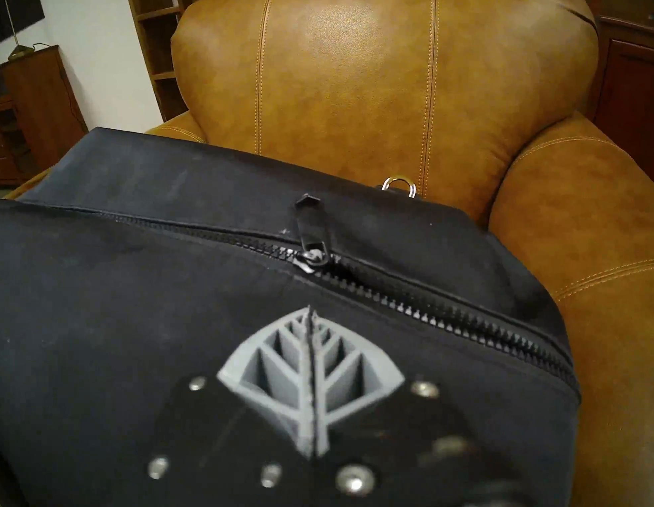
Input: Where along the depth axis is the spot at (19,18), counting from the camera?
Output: The camera is 1588 millimetres from the spot at (19,18).
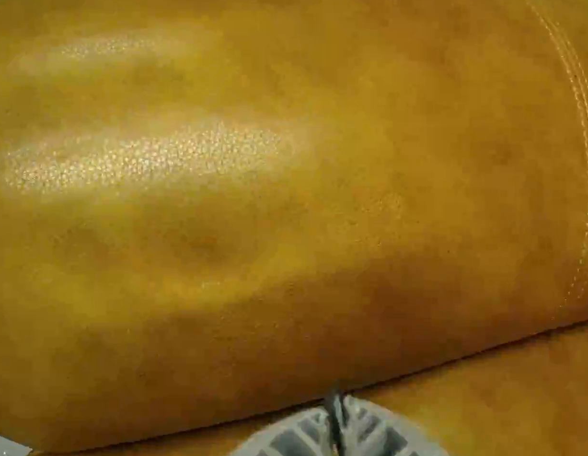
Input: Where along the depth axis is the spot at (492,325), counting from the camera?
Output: The camera is 260 millimetres from the spot at (492,325).
